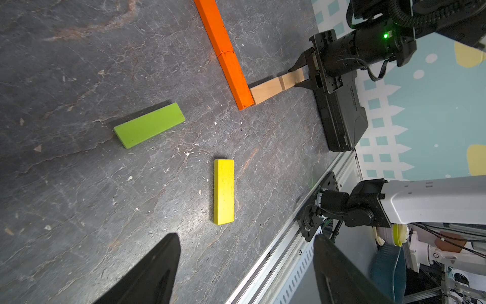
Where's the green block near <148, 124> relative to you, gripper frame, all three ways? Use a full sentence. -> Expressed in the hand's own frame, the displacement to the green block near <148, 124> is 11.2 centimetres left, 2.1 centimetres up and 12.6 centimetres forward.
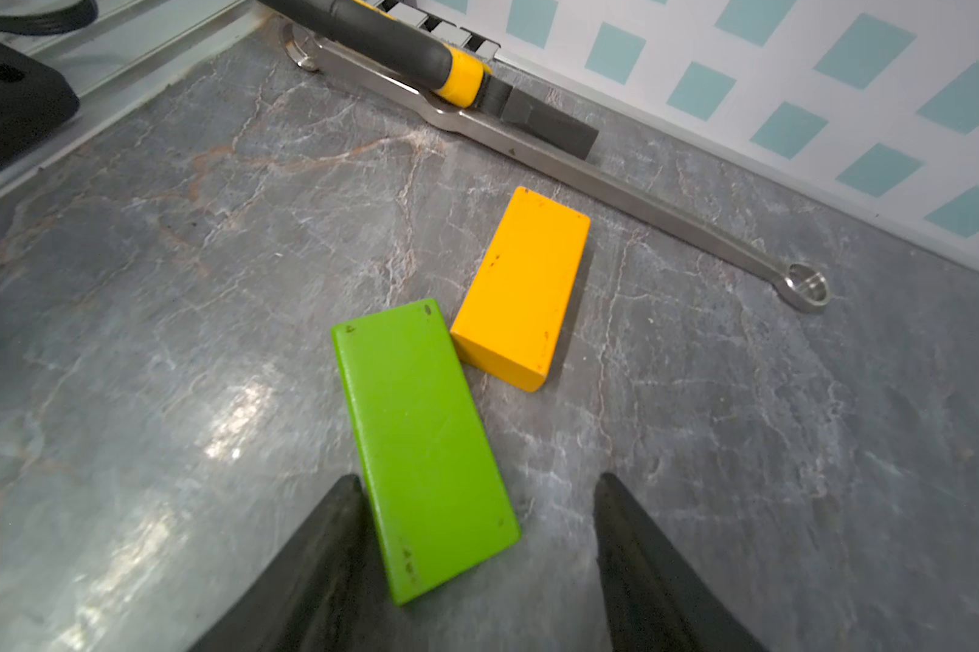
Where's the scraper near <347, 18> relative to you, gripper frame, all three ways? Use a full sentence. -> Expressed in the hand's own frame, the displacement to the scraper near <347, 18> is 5.0 centimetres left, 10.0 centimetres up and 11.0 centimetres forward.
